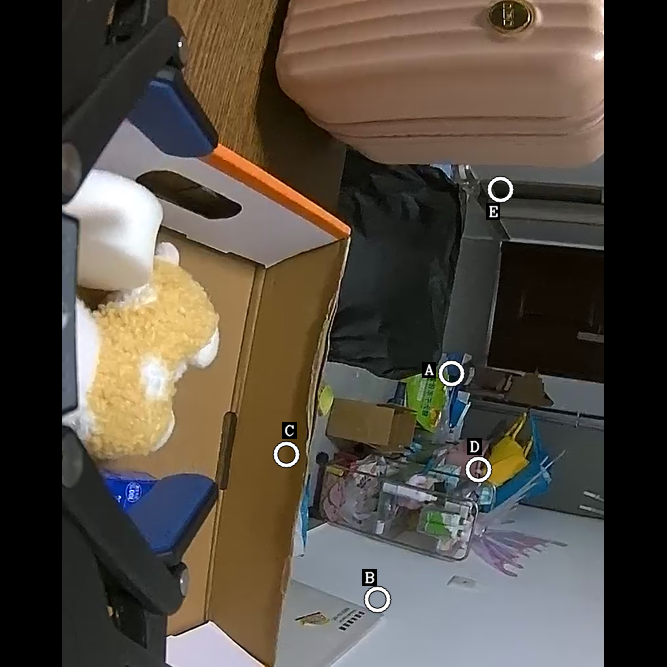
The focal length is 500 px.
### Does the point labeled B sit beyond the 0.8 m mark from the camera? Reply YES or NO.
YES

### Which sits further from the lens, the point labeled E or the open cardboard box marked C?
The point labeled E

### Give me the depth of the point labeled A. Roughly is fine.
About 2.8 m

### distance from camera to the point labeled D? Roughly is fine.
About 2.2 m

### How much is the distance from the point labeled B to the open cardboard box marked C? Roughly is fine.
About 1.3 m

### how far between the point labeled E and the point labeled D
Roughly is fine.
About 2.2 m

